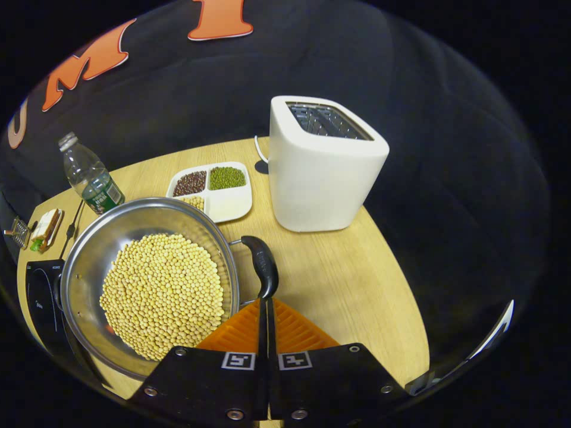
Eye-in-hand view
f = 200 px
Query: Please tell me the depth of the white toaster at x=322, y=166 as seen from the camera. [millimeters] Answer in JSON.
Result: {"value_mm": 180}
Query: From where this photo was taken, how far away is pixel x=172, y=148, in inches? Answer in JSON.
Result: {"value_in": 17}
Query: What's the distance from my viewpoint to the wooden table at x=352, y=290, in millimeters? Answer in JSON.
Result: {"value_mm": 211}
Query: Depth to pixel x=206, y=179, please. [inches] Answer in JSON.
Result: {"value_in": 13}
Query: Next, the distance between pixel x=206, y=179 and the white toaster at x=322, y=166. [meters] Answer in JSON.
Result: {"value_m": 0.23}
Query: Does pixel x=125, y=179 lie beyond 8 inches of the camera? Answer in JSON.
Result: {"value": true}
